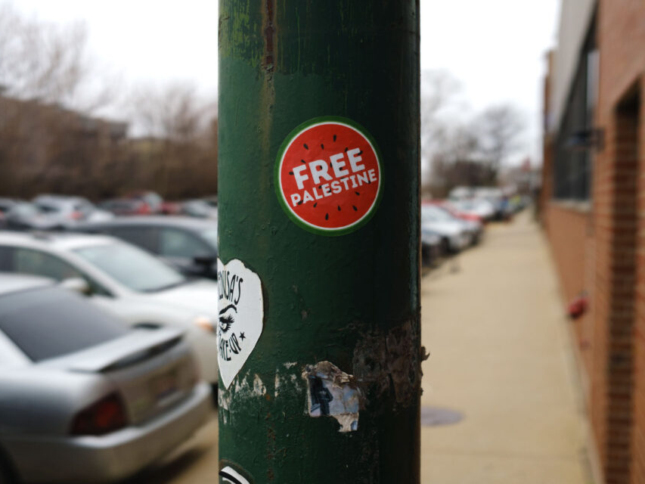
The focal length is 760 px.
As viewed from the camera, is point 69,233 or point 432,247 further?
point 432,247

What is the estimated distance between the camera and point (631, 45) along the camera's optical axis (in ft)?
13.8

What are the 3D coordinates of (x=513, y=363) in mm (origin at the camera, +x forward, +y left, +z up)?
(8850, -2241, -1428)

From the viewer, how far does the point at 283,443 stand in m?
1.50

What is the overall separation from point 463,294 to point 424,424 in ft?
28.0

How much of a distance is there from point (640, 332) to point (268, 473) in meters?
2.71

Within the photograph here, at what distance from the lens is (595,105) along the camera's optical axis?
7160mm

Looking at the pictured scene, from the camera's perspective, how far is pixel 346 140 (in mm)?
1459

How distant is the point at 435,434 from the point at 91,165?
3942 cm

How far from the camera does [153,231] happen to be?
9.96 metres

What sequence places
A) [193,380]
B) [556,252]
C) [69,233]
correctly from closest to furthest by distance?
[193,380] → [69,233] → [556,252]

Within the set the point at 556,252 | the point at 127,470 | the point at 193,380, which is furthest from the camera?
the point at 556,252

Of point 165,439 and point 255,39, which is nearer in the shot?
point 255,39

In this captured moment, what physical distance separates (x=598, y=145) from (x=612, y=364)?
6.34ft

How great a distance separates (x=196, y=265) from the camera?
31.2 ft

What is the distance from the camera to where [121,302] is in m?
7.25

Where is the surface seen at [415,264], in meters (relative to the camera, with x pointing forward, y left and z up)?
(1.57, -0.19, -0.05)

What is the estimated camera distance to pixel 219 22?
1593 mm

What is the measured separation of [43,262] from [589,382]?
523 centimetres

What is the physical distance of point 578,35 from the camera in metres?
10.3

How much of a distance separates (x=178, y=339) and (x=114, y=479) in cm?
121

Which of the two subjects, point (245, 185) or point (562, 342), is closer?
point (245, 185)

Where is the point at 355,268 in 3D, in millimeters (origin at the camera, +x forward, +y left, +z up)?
(1463, -64, -50)
